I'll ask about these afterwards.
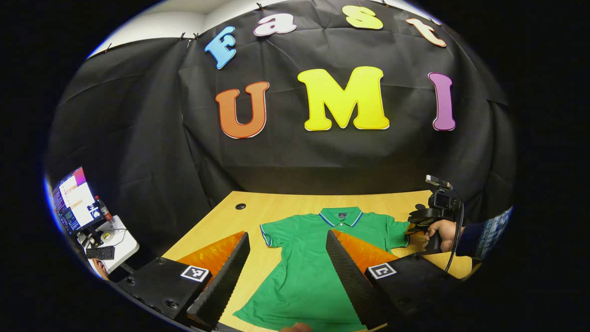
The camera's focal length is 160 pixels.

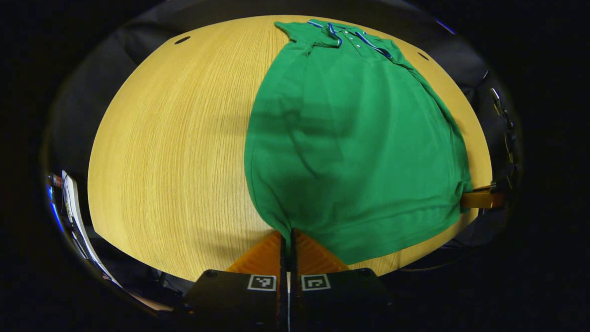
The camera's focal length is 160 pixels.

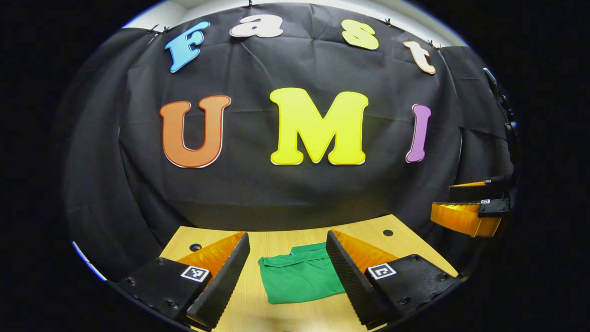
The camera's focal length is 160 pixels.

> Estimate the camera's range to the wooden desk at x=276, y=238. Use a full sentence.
The range from the camera to the wooden desk at x=276, y=238 is 57.5 centimeters.
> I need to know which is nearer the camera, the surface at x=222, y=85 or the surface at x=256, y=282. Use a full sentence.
From the camera's viewpoint, the closer of the surface at x=222, y=85 and the surface at x=256, y=282 is the surface at x=256, y=282.
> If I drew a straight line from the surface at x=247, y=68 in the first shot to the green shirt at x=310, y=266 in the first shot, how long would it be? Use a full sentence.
Between the surface at x=247, y=68 in the first shot and the green shirt at x=310, y=266 in the first shot, the distance is 90.8 centimeters.
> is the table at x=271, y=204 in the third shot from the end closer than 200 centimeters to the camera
yes
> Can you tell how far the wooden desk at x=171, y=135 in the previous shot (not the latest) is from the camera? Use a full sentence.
The depth of the wooden desk at x=171, y=135 in the previous shot (not the latest) is 14.2 centimeters.
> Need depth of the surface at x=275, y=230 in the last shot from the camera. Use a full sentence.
The distance from the camera to the surface at x=275, y=230 in the last shot is 60.2 centimeters.
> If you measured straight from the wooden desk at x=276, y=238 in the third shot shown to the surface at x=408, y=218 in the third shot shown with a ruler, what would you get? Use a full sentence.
The estimated distance from the surface at x=408, y=218 in the third shot shown to the wooden desk at x=276, y=238 in the third shot shown is 71.8 centimeters.
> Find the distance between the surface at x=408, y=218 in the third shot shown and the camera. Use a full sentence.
From the lens, the surface at x=408, y=218 in the third shot shown is about 67.8 centimeters away.
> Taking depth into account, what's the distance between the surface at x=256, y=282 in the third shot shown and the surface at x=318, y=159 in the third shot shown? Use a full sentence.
In the real scene, the surface at x=256, y=282 in the third shot shown and the surface at x=318, y=159 in the third shot shown are separated by 49.4 centimeters, point to point.
